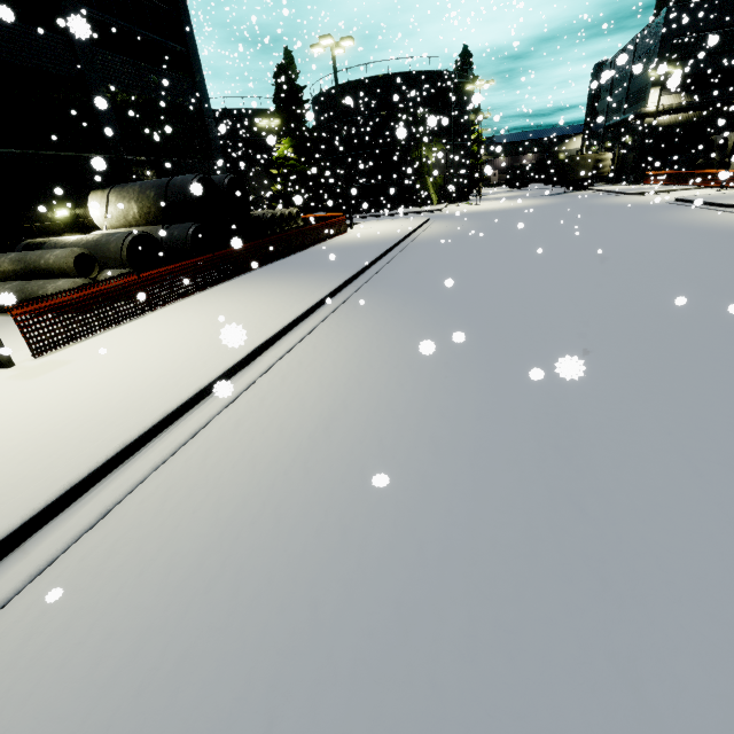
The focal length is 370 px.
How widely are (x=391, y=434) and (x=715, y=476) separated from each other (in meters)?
3.00

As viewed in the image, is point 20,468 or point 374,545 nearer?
point 374,545

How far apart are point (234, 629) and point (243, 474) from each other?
1.61 metres

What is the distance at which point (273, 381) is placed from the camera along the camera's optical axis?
5.86m

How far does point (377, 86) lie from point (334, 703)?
44717 millimetres

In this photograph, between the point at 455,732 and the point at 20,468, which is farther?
the point at 20,468

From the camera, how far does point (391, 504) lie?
11.0 feet

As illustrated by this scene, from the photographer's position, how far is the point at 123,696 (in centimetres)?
222

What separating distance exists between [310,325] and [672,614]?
6.94 m

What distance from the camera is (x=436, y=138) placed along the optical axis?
1507 inches

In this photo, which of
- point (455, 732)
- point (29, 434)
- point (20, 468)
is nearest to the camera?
point (455, 732)

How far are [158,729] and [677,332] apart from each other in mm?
7922

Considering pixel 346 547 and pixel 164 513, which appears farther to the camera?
pixel 164 513

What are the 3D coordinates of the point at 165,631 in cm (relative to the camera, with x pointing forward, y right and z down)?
(253, -139, 182)

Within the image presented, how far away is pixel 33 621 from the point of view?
8.82ft

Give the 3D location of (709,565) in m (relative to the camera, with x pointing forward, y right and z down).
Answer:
(2.58, 2.41, 1.40)

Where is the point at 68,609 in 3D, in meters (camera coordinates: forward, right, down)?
(2.74, -2.23, 1.81)

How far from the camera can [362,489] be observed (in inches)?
140

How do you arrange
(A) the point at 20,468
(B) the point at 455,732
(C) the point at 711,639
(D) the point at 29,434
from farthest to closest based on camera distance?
1. (D) the point at 29,434
2. (A) the point at 20,468
3. (C) the point at 711,639
4. (B) the point at 455,732

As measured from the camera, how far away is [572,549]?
280 centimetres

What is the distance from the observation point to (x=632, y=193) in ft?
99.8

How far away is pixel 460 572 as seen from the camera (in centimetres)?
271

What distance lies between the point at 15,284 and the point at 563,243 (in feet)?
61.6
